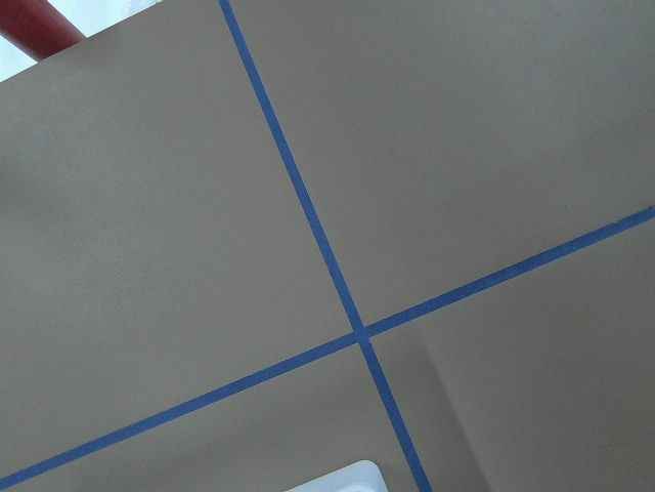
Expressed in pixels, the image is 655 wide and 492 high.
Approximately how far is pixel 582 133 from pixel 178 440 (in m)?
0.445

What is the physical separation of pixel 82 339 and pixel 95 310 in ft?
0.099

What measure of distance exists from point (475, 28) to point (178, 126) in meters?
0.299

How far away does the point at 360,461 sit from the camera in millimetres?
391

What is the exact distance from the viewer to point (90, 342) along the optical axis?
44.9 cm

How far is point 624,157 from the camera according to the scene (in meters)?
0.404

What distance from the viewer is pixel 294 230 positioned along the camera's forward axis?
438 mm

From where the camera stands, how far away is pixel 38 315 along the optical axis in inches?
18.21

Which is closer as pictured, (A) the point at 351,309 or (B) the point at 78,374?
(A) the point at 351,309

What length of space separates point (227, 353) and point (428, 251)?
20.0 centimetres

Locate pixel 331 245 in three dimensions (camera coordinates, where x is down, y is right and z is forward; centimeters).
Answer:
(-0.3, 0.3, 43.0)

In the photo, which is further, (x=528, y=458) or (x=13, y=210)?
(x=13, y=210)

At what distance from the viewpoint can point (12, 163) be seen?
0.495m

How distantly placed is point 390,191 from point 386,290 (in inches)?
3.54

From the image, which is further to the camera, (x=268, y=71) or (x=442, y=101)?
(x=268, y=71)

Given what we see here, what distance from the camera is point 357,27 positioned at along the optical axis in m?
0.461

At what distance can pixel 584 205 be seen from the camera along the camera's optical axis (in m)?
0.403

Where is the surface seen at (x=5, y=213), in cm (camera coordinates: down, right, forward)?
(-3.6, -33.1, 48.7)

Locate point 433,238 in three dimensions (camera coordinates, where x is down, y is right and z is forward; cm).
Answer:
(-0.9, 9.2, 41.7)

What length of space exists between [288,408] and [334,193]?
195mm

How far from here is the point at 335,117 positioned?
0.450 m

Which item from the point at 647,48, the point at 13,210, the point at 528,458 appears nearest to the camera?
the point at 528,458

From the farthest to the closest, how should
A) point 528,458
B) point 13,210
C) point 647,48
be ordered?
1. point 13,210
2. point 647,48
3. point 528,458
